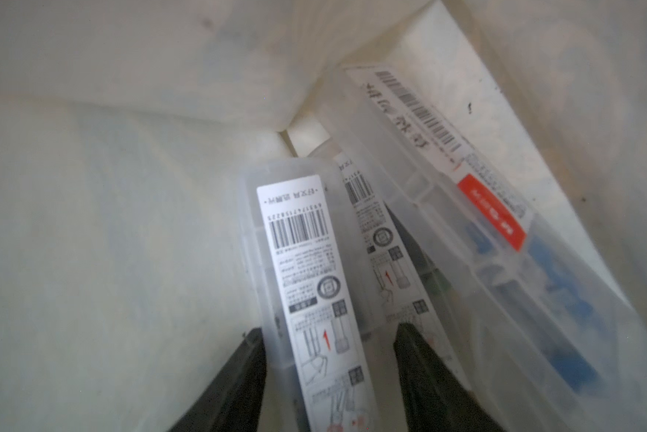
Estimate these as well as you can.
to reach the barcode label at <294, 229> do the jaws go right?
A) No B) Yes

A)

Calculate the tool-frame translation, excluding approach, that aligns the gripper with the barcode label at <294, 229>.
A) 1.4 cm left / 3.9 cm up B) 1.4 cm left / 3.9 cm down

A)

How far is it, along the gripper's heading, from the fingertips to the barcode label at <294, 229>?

1.8 cm

